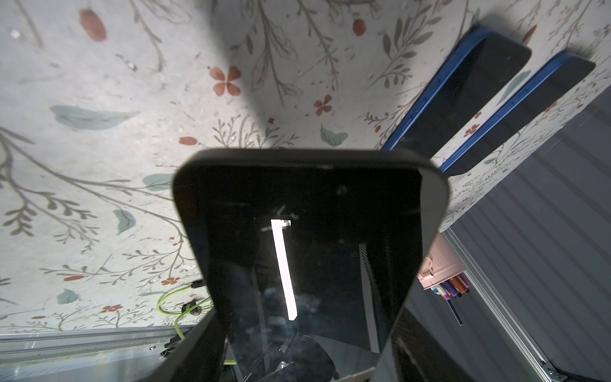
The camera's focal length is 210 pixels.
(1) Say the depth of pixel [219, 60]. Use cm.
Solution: I'd estimate 8.7 cm.
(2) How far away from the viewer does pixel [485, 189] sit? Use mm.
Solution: The depth is 483 mm.
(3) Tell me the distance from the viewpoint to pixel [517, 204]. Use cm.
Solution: Estimated at 50.9 cm.
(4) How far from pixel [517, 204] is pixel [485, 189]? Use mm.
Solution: ~107 mm
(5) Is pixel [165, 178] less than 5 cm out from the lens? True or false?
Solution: false
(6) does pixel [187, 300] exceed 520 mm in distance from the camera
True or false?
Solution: false
